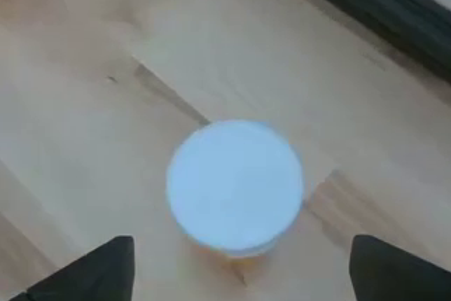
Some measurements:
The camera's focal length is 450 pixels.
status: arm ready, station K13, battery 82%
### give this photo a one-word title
lid

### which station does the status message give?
the station is K13.

### The white cap near 234,186 less wide than 4.1in?
yes

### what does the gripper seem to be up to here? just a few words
lining up to grasp something

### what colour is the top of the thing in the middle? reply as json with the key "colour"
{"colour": "white"}

